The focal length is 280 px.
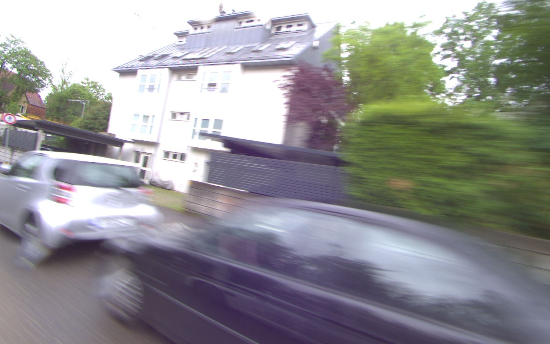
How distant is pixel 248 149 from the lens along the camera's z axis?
10078 mm

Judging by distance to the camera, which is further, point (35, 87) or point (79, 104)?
point (79, 104)

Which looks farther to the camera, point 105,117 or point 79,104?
point 79,104

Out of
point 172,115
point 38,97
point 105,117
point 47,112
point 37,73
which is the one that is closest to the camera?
point 172,115

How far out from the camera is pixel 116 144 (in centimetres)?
2061

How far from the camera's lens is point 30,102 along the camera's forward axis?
174 feet

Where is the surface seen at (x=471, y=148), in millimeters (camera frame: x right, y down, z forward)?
(3492, -531, 5048)

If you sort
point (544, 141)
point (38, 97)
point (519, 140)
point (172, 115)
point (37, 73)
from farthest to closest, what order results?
point (38, 97), point (37, 73), point (172, 115), point (544, 141), point (519, 140)

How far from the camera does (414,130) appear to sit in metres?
5.53

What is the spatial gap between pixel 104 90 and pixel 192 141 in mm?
55784

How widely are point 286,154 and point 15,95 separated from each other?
5682cm

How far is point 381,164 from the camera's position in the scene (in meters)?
5.79

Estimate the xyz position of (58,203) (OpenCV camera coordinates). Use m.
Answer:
(-2.88, 0.31, 3.73)

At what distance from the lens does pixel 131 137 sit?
20968 millimetres

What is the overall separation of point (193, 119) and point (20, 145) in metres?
10.3

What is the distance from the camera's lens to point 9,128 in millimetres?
16668

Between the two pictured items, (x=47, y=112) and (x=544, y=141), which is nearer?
(x=544, y=141)

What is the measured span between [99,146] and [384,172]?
23.8 meters

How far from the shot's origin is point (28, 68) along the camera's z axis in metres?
44.9

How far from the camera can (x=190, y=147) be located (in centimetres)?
1886

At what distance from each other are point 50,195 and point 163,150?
17155 millimetres

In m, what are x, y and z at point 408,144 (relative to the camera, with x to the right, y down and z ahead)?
(2.58, -0.67, 5.54)

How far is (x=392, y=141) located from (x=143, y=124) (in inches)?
756
